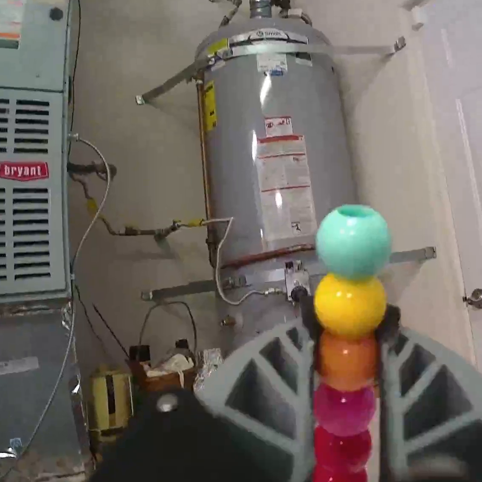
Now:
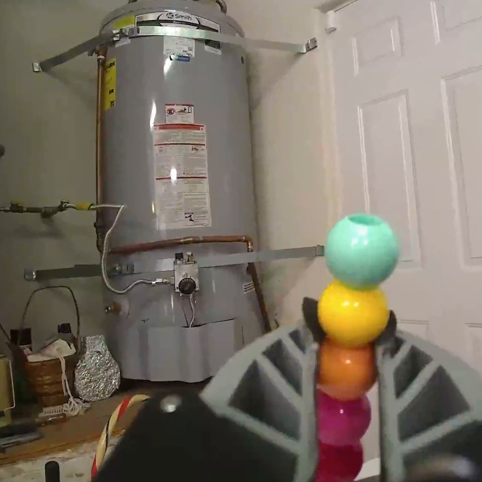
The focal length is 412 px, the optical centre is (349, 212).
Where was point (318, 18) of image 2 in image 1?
[404, 16]
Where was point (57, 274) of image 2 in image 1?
[173, 293]
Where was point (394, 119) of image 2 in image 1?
out of view
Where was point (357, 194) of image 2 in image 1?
[464, 188]
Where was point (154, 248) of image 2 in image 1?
[264, 259]
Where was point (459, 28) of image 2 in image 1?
out of view
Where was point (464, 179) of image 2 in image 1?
out of view
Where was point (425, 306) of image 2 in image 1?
out of view
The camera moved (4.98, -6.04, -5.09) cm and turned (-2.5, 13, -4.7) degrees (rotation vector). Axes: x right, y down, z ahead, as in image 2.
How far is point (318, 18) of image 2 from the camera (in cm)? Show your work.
Same point in image 1: (404, 16)
Lens distortion: too large to triangulate
Estimated depth ≈ 167.8 cm
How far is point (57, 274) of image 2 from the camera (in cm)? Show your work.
Same point in image 1: (173, 293)
Lens distortion: too large to triangulate
Estimated depth ≈ 148.0 cm
